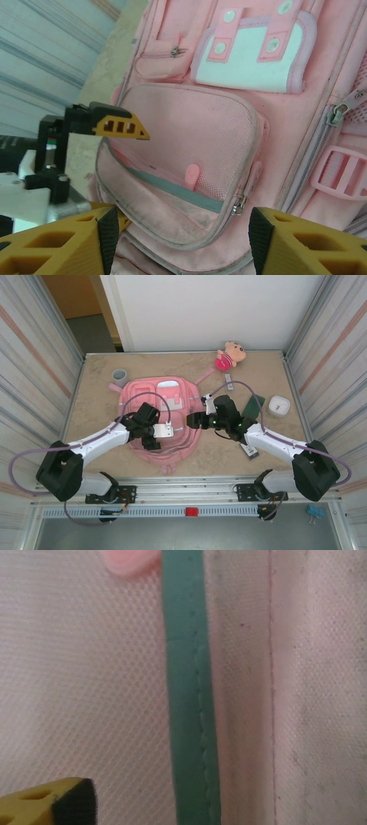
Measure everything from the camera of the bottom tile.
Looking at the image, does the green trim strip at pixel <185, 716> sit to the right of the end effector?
No.
